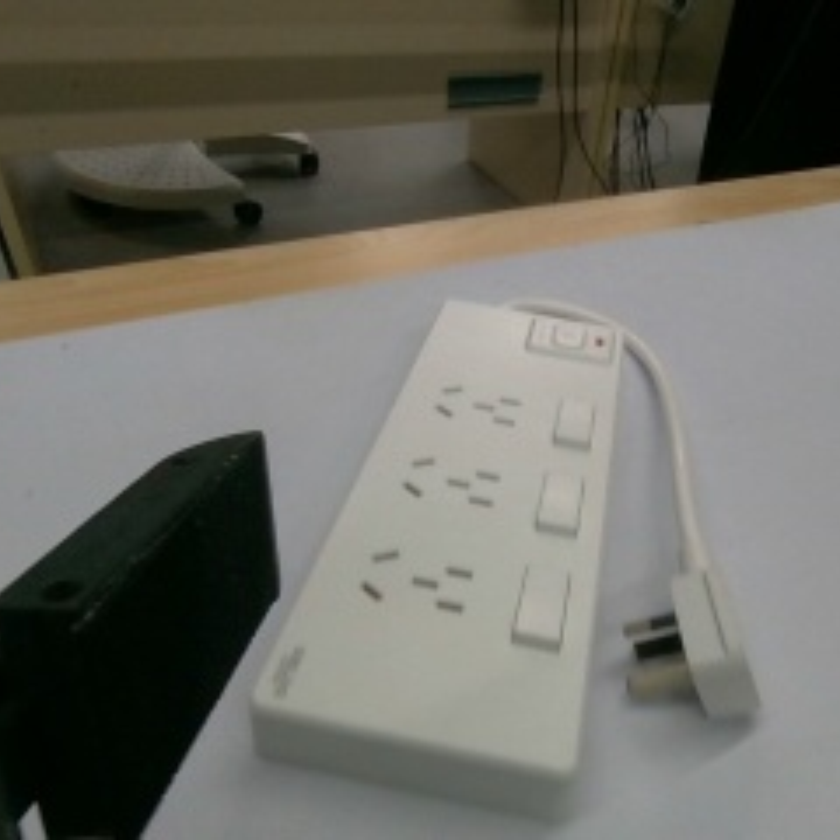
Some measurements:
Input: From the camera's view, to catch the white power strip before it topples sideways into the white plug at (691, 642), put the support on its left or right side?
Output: right
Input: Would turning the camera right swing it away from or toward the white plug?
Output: toward
